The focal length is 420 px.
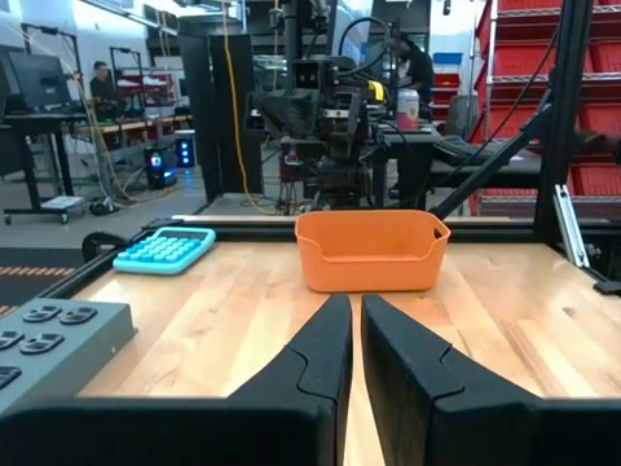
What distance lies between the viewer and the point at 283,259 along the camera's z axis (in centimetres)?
69.8

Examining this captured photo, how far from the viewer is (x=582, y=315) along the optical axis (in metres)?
0.48

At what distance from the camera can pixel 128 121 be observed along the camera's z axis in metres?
4.51

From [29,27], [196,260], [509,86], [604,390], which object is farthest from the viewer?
[29,27]

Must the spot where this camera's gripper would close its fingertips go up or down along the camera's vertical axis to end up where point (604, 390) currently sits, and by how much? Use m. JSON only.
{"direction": "down", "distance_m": 0.117}

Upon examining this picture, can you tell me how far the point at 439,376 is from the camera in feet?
0.21

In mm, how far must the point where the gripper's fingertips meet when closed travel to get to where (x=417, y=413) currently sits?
42

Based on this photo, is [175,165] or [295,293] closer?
[295,293]

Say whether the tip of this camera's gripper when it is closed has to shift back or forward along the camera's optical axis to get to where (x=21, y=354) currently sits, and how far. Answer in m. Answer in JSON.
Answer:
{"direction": "forward", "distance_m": 0.263}

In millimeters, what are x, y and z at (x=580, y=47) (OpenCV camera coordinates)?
(429, -295, 648)

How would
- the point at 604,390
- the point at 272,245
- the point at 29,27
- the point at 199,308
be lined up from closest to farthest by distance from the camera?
1. the point at 604,390
2. the point at 199,308
3. the point at 272,245
4. the point at 29,27

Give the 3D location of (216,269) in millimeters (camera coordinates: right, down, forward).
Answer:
(-146, 58, 662)

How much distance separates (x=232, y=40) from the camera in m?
4.08

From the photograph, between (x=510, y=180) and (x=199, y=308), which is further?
(x=510, y=180)

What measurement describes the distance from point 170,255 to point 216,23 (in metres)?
4.13

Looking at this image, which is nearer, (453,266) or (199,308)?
(199,308)

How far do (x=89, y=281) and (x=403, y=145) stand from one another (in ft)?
2.77

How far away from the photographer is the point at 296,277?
62.2 centimetres

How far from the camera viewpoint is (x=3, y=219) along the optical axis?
4.49 meters

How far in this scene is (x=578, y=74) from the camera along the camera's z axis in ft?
2.16

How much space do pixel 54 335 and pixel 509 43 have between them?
1569 millimetres

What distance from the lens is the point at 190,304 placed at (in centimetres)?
54.8

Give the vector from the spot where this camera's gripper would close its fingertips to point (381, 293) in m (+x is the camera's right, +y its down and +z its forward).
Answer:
(0.081, 0.061, 0.453)

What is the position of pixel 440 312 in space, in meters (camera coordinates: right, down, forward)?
(0.158, 0.097, 0.502)

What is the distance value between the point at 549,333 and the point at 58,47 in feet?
17.95

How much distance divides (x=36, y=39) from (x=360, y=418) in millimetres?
5423

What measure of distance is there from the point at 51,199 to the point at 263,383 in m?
5.28
